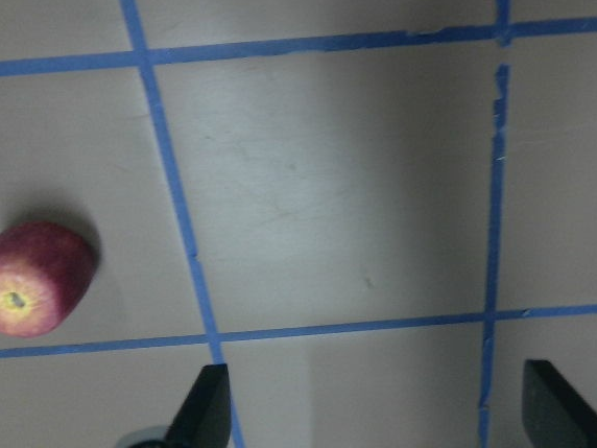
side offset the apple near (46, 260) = 22.5 cm left
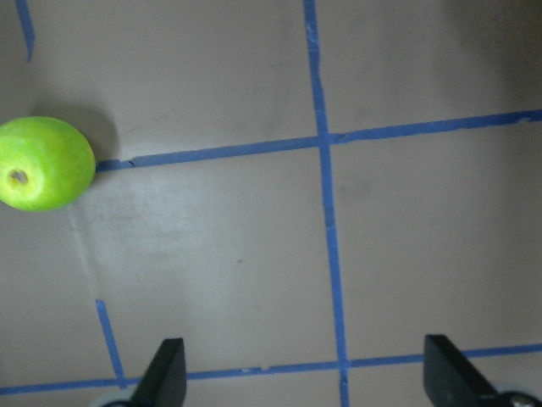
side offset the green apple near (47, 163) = 19.0 cm left
